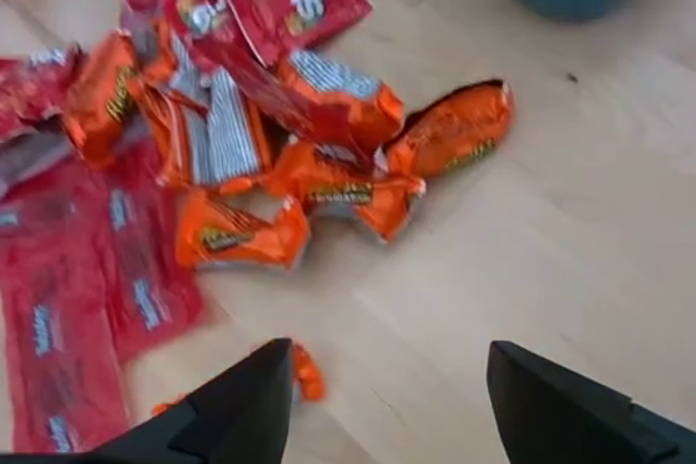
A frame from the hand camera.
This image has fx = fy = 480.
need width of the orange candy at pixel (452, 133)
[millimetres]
31
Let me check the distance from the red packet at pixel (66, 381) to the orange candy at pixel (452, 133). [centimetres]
22.1
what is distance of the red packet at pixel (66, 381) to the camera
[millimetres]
236
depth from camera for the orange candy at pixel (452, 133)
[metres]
0.218
